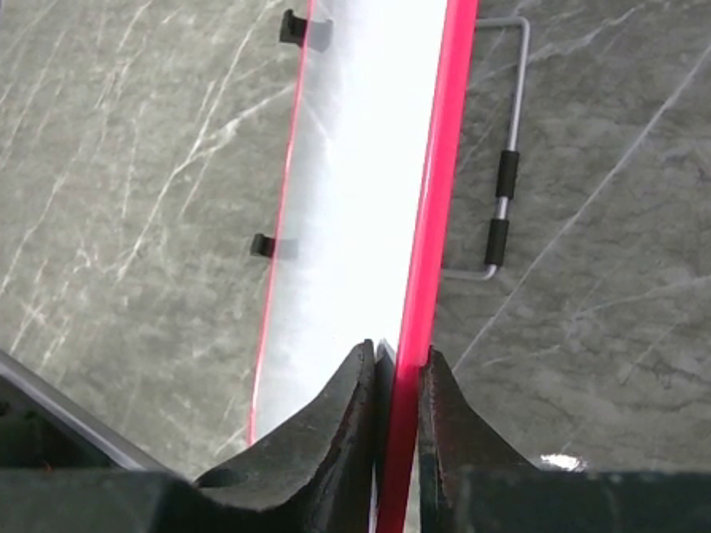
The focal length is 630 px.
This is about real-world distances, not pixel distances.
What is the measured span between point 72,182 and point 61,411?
20.7cm

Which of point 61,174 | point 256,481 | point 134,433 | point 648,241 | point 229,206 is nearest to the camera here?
point 256,481

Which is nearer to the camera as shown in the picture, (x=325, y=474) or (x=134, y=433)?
(x=325, y=474)

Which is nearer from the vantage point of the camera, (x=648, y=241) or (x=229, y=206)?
(x=648, y=241)

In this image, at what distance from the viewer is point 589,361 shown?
0.313m

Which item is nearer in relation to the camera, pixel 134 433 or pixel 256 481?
pixel 256 481

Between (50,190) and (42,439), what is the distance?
231mm

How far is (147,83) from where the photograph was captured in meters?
0.550

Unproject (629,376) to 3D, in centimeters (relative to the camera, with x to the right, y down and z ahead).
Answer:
(13.8, 5.5, 30.1)

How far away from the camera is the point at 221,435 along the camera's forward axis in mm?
463

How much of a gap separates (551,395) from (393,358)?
22.2 cm

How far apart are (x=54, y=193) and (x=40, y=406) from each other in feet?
0.647

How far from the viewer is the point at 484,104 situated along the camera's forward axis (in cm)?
36.3

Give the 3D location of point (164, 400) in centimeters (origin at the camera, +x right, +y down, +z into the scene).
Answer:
(-14.8, 10.5, 50.3)

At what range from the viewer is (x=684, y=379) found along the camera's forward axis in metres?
0.286

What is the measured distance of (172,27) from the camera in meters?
0.538

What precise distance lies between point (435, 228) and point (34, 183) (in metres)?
0.611

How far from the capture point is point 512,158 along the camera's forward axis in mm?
346

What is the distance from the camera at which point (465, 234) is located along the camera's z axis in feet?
1.186

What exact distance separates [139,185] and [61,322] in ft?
0.509

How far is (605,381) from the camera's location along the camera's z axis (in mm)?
308

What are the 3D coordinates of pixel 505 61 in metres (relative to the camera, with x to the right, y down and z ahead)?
(0.087, -0.119, 0.358)

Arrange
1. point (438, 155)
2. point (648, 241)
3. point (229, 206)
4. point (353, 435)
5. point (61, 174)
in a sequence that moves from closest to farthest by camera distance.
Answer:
point (353, 435) → point (438, 155) → point (648, 241) → point (229, 206) → point (61, 174)
